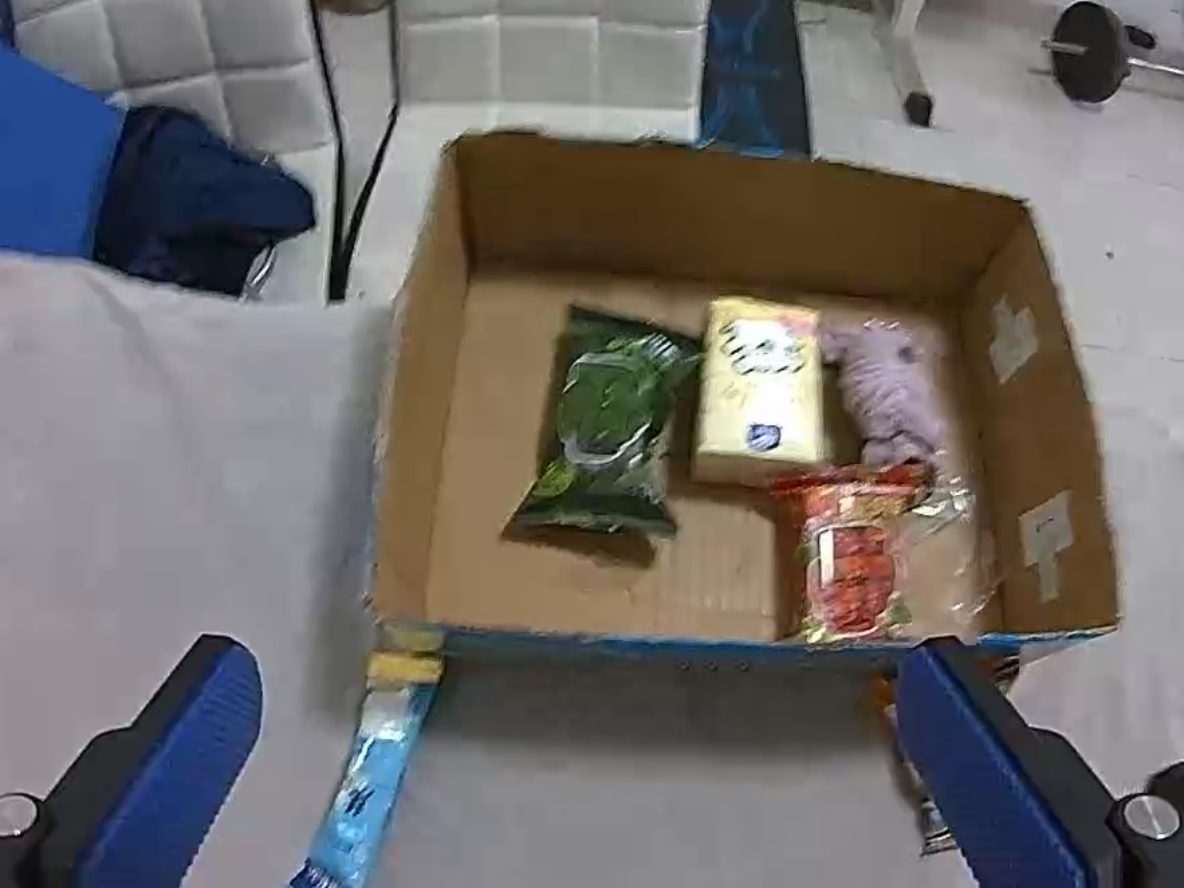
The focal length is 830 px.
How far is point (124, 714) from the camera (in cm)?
35.2
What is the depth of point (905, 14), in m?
1.69
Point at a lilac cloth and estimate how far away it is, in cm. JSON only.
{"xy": [892, 388], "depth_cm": 40.8}
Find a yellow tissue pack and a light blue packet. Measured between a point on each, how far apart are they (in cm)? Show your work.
Yellow tissue pack: at (760, 391), depth ≈ 40.9 cm
Light blue packet: at (356, 817), depth ≈ 32.5 cm
Difference in the image plane ≈ 26.9 cm
Depth difference = 40.9 - 32.5 = 8.4 cm
Straight-line distance = √(difference in the image plane² + depth difference²) = √(26.9² + 8.4²) = 28.2 cm
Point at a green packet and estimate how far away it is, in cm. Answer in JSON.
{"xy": [604, 421], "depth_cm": 40.0}
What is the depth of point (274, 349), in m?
0.46
